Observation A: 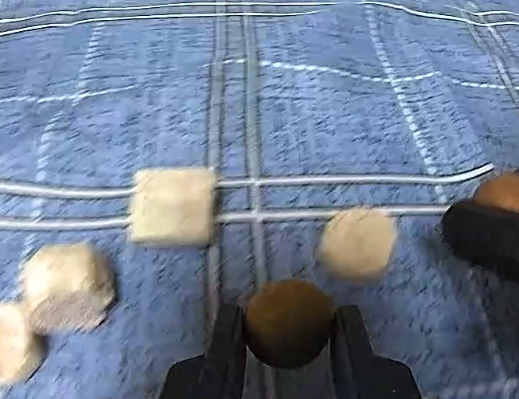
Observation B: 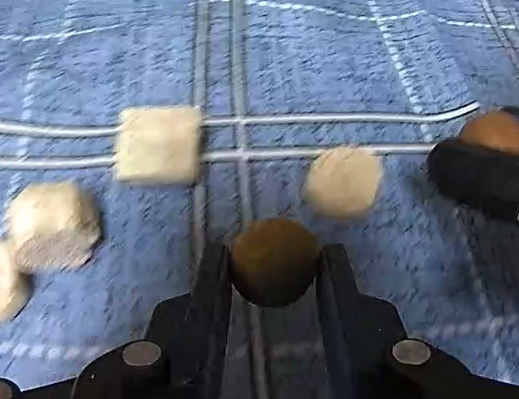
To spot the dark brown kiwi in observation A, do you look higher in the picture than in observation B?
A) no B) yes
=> A
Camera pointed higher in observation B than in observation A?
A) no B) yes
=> A
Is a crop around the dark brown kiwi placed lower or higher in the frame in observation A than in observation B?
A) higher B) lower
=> B
